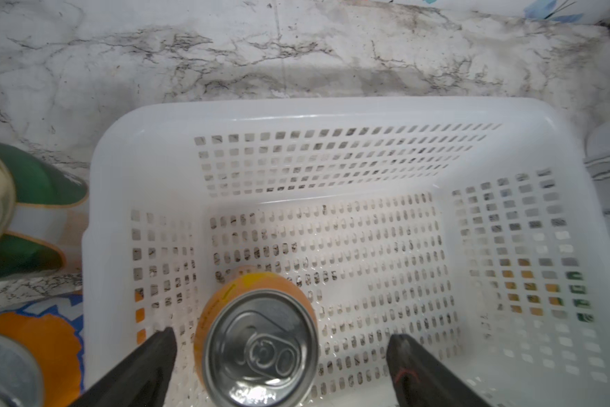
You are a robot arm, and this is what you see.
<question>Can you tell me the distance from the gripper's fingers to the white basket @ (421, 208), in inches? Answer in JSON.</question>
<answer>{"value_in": 9.7}</answer>
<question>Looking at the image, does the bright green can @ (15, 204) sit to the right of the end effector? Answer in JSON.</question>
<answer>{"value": false}</answer>
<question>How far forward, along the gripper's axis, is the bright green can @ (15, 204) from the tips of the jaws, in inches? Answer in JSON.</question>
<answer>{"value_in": 1.2}</answer>
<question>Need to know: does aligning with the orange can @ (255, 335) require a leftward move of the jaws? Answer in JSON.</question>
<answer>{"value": true}</answer>
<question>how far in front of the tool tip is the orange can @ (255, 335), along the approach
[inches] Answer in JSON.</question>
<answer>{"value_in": 0.4}</answer>
